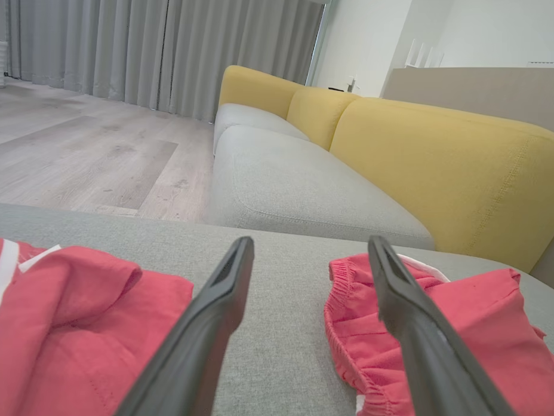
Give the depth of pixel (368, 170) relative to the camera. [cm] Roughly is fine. 123 cm
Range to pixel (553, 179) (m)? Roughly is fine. 0.64 m
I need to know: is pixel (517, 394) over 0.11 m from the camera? yes
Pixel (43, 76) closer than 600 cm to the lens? yes
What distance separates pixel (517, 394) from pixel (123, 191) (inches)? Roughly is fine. 56 in
